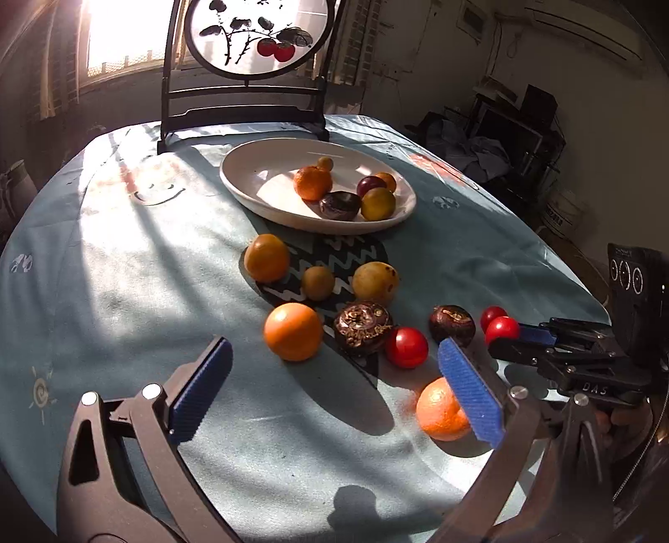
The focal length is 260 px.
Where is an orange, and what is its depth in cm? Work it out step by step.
Pixel: (293, 328)
Edge pixels: (264, 326), (322, 337)
Size in the image = √((322 - 264)² + (337 - 326)²) = 59 px
Real size ≈ 3.6 cm
Depth = focal length · real size / size in the image = 260 · 3.6 / 59 = 15.9 cm
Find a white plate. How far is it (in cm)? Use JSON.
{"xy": [259, 170], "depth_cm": 33.8}
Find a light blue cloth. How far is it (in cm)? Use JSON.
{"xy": [117, 287], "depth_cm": 16.2}
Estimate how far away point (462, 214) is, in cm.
35.6
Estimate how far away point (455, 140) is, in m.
1.106
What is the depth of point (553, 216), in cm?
98.1
